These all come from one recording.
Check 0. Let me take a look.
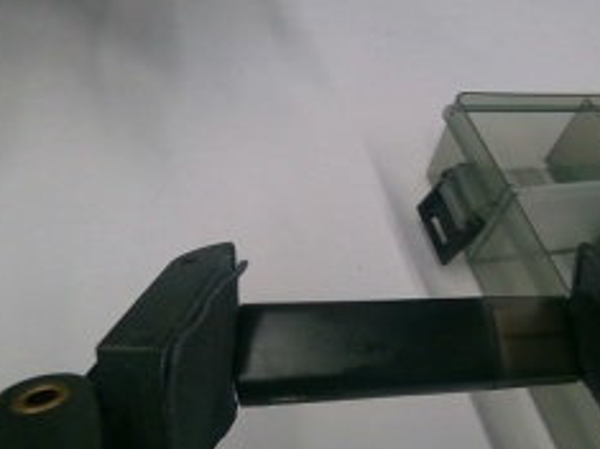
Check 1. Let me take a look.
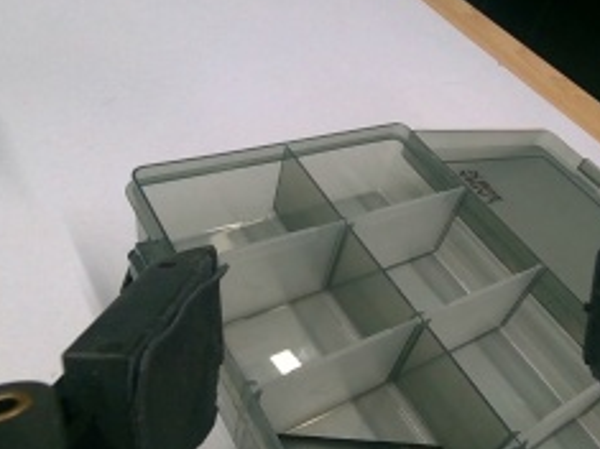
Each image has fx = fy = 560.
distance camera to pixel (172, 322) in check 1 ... 7.2 cm.
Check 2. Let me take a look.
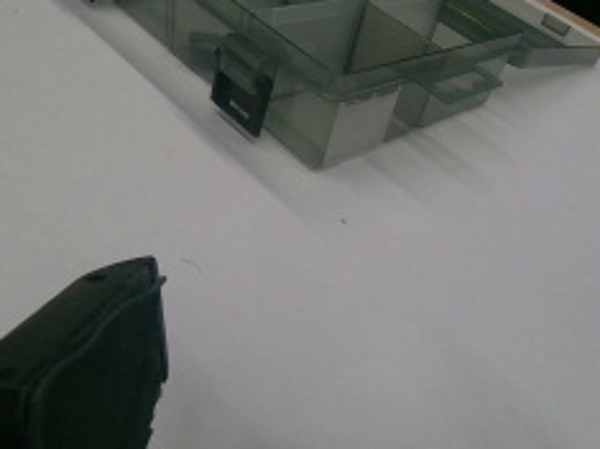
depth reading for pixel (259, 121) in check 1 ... 31.8 cm.
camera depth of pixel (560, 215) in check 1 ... 30.3 cm.
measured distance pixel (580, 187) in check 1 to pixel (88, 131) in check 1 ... 27.8 cm.
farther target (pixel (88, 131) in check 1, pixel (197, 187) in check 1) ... Pixel (88, 131) in check 1.
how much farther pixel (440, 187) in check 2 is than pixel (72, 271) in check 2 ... 6.5 cm.
